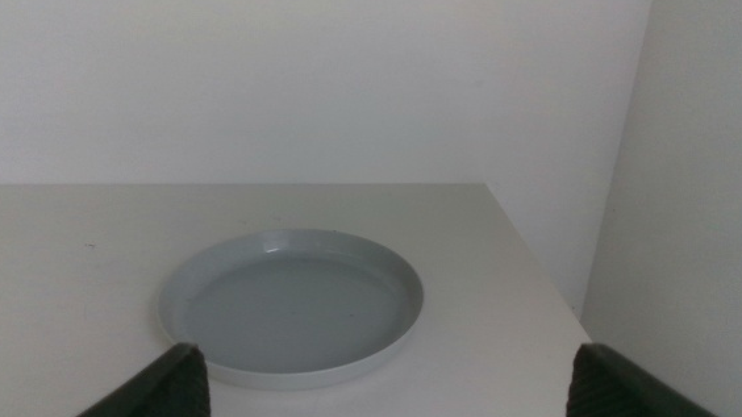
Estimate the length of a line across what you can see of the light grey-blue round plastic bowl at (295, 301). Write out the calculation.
True size ≈ 18.2 cm
Edges: (158, 309), (420, 309)
Size in pixels = 420 - 158 = 262 px
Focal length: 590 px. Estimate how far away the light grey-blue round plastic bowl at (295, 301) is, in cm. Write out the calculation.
Distance = focal length × true size / size in pixels = 590 × 18.2 / 262 = 41.0 cm
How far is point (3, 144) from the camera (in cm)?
60.9
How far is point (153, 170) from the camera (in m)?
0.630
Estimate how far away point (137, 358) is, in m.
0.383
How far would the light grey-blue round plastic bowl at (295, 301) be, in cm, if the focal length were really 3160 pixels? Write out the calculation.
Distance = focal length × true size / size in pixels = 3160 × 18.2 / 262 = 219.5 cm
